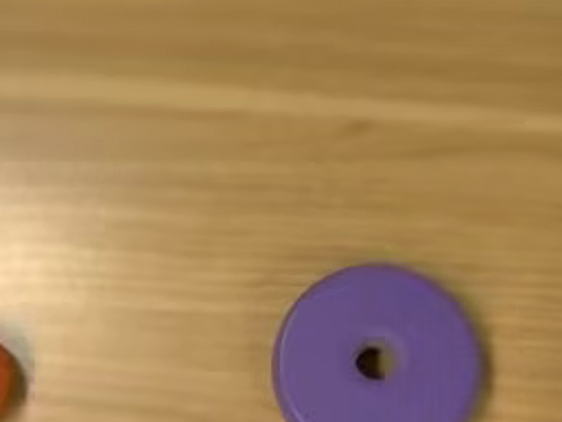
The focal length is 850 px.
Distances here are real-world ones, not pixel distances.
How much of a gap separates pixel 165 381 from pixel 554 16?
249 millimetres

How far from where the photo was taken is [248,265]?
357mm

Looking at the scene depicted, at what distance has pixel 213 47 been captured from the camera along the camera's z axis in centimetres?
40.5

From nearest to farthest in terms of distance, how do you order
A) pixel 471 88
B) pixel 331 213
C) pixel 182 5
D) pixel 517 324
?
pixel 517 324, pixel 331 213, pixel 471 88, pixel 182 5

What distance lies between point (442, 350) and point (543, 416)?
4.9 cm

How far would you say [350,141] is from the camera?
379mm

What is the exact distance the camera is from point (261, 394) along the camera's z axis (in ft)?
1.098

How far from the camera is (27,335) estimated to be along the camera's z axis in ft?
1.147

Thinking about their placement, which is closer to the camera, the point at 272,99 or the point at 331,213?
the point at 331,213

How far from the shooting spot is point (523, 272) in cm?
34.9

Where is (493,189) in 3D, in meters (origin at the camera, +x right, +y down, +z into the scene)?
(0.093, -0.010, 0.366)

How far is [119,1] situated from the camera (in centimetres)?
41.9

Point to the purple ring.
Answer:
(326, 394)

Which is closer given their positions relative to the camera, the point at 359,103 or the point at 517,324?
the point at 517,324

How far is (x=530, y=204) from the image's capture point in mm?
362

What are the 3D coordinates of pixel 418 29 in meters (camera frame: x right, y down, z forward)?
(0.067, -0.089, 0.404)

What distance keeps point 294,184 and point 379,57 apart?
7.8 cm

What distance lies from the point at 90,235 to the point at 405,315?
0.448 feet
